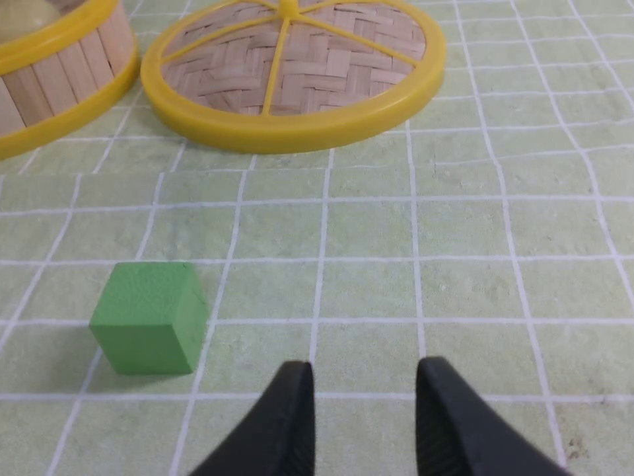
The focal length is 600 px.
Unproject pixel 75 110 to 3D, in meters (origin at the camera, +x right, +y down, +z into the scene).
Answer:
(-0.150, -0.079, 0.376)

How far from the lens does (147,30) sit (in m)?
0.476

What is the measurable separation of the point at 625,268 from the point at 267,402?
0.717ft

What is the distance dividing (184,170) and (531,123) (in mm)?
204

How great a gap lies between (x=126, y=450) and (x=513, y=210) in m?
0.202

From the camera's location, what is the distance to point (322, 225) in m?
0.295

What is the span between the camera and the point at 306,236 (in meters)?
0.290

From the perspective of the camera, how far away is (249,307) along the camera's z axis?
0.260 m

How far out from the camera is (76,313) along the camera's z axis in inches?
10.46

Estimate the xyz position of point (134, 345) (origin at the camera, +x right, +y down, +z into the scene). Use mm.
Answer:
(-69, 41, 228)

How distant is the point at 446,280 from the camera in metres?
0.262

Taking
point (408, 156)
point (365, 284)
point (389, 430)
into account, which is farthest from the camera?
point (408, 156)

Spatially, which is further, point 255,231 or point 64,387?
point 255,231

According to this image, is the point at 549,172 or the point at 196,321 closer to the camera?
the point at 196,321

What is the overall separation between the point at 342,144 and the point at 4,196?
189 millimetres

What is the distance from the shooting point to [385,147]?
0.342 metres

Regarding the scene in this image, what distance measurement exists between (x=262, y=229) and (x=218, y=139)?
84 millimetres

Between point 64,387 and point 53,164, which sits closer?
point 64,387

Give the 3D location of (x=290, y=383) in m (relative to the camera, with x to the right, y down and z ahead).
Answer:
(-0.004, 0.024, 0.100)

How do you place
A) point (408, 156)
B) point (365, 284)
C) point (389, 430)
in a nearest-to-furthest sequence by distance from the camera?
1. point (389, 430)
2. point (365, 284)
3. point (408, 156)

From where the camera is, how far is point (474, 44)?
16.94 inches

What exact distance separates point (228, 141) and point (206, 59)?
6.6 cm

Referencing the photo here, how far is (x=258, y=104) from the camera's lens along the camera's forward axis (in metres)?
0.353
